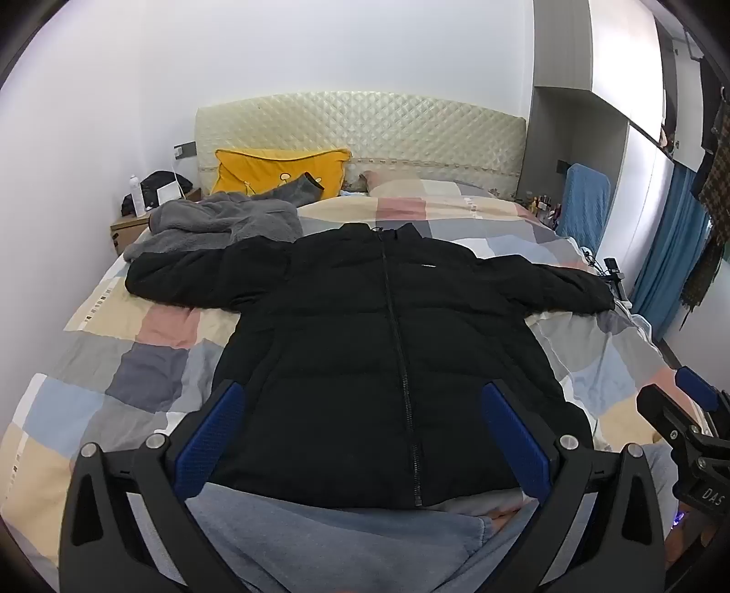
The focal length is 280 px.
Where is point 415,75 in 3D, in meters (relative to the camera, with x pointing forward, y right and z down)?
(1.030, 0.267, -1.108)

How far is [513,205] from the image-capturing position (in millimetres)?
1062

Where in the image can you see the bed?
[114, 365]

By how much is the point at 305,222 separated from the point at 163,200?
91.8 centimetres

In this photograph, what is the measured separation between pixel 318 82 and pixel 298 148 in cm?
37.0

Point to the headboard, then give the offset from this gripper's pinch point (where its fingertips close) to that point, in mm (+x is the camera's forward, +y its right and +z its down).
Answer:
[365, 136], offset (1028, 19, -810)

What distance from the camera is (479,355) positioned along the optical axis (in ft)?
1.290

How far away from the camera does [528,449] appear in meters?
0.068

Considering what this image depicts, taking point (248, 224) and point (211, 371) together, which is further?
point (248, 224)

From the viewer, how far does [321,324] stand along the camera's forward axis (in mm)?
475

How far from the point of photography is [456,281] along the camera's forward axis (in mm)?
572

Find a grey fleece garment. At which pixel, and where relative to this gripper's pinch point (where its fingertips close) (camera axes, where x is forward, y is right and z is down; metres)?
(219,224), offset (0.622, -0.430, -0.270)

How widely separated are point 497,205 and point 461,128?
45.3 centimetres

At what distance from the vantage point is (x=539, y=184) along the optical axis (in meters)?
1.300

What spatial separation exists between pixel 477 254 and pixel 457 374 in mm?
538

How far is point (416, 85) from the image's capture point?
3.486 ft

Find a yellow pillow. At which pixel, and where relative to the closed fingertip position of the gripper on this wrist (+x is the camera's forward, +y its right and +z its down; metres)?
(278, 173), offset (0.987, -0.366, -0.603)

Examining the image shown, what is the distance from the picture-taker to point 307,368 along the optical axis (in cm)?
37.1

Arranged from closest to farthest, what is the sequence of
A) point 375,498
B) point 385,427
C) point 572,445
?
point 572,445 < point 375,498 < point 385,427

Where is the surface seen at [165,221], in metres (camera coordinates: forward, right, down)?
(0.760, -0.664, -0.276)

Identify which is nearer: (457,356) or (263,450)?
(263,450)

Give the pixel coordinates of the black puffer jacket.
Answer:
(365,346)
